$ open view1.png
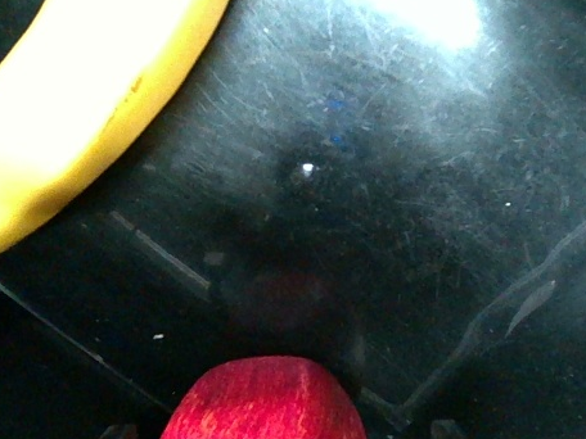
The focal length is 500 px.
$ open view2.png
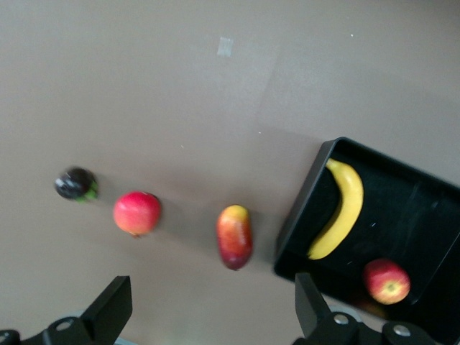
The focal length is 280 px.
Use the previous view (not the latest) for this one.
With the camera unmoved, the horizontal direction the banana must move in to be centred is right.
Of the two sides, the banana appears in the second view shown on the right.
